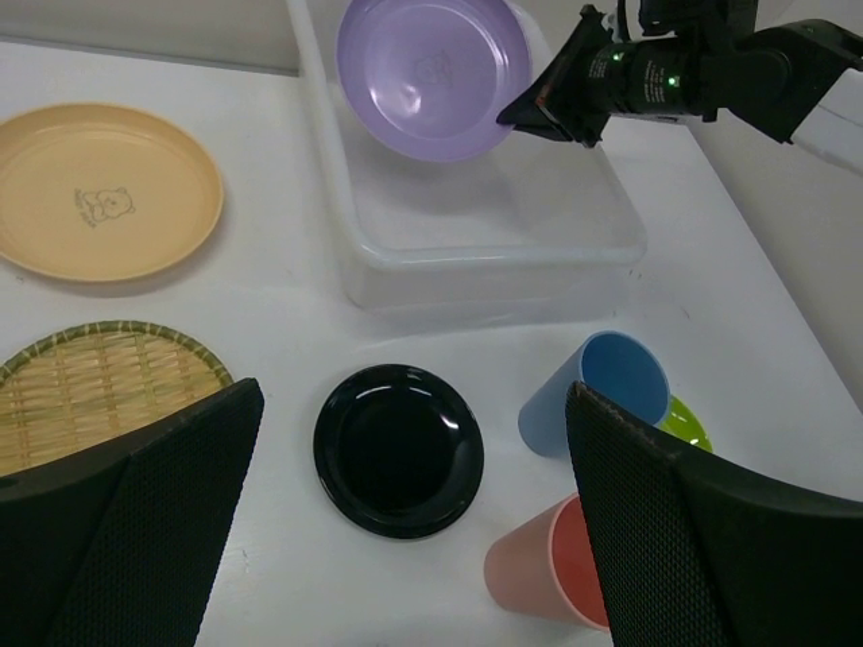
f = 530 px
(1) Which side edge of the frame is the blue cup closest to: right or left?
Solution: right
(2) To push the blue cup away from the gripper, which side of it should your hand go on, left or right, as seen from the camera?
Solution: left
